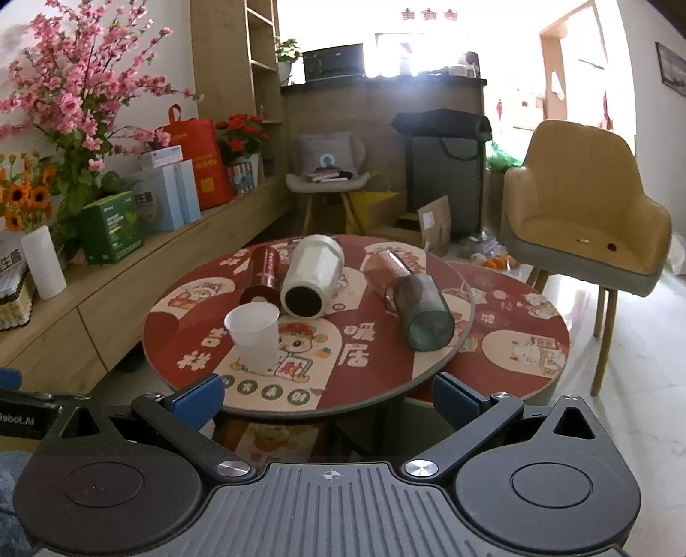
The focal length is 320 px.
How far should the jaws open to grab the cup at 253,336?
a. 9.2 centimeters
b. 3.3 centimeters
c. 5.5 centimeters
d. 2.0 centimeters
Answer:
c.
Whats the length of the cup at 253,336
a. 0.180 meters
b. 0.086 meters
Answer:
b.
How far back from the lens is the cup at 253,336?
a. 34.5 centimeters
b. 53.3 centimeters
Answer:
a.
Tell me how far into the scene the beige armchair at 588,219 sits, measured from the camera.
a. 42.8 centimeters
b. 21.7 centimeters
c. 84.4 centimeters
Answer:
c.
